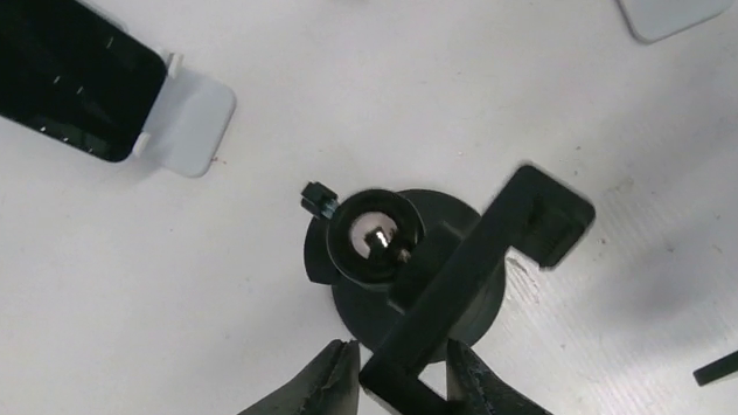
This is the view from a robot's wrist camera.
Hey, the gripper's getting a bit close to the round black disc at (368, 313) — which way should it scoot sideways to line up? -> left
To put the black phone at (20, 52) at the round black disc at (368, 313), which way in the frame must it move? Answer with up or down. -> down
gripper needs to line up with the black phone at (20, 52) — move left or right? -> left
